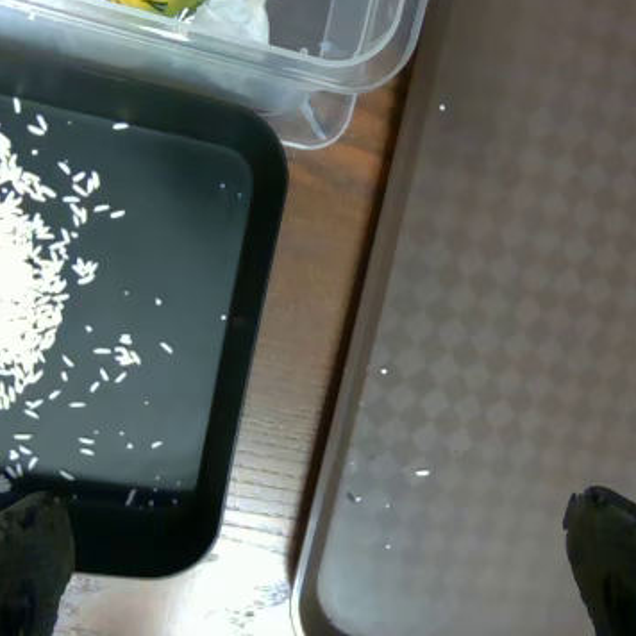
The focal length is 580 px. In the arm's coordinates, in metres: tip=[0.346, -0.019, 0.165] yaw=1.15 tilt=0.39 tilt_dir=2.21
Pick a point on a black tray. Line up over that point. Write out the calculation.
Black tray: pixel (193, 168)
Going straight down, the gripper lands at: (238, 347)
Offset right in the image ≈ -0.019 m
Offset up in the image ≈ 0.078 m
Image right, in the arm's axes = (cos(yaw), sin(yaw)) = (cos(1.15), sin(1.15)) = (0.408, 0.913)
Image up, in the arm's axes = (-sin(yaw), cos(yaw)) = (-0.913, 0.408)
Move = offset right × image right + offset up × image up = -0.019 × (0.408, 0.913) + 0.078 × (-0.913, 0.408) = (-0.079, 0.014) m
Target = tip + move = (0.346, -0.019) + (-0.079, 0.014) = (0.267, -0.005) m
Distance to move = √((-0.079)² + 0.014²) = 0.080 m
Lined up before moving (within 0.02 m)? 0.080 ≥ 0.02, so no
